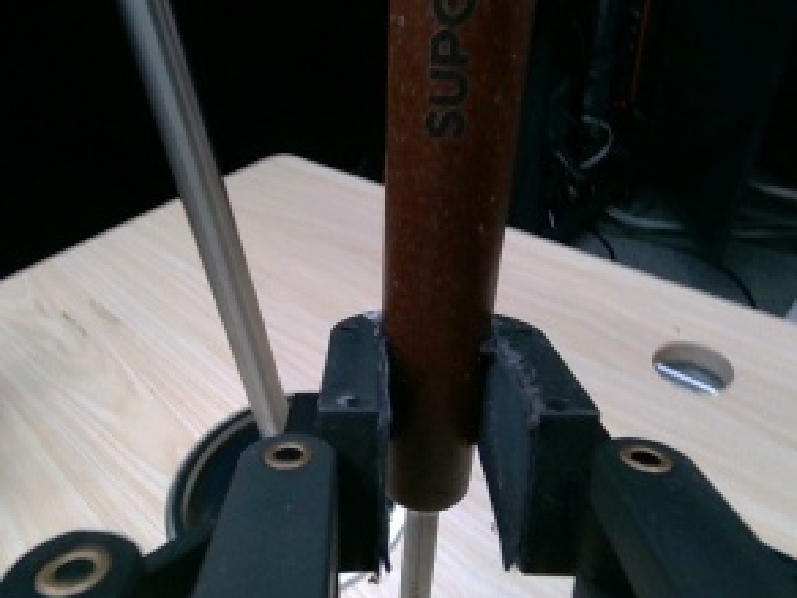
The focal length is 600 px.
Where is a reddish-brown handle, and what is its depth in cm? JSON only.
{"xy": [459, 28], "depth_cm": 6.8}
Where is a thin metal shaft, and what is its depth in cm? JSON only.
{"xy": [252, 331], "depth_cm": 27.8}
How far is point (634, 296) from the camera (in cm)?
45.3
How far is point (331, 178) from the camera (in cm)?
67.7
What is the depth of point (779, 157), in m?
1.780
